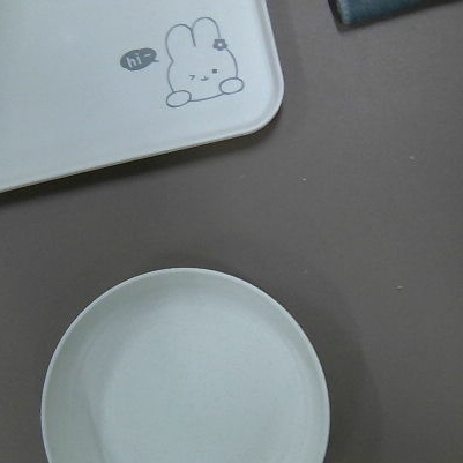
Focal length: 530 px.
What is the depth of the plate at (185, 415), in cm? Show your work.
Physical size ≈ 19.7 cm
Edges: (42, 411), (328, 411)
Size in the image = 328 - 42 = 286 px
Distance from the camera = focal length · physical size / size in the image = 530 · 19.7 / 286 = 36.5 cm
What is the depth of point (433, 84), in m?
0.39
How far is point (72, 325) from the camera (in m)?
0.37
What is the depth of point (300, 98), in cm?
39.4
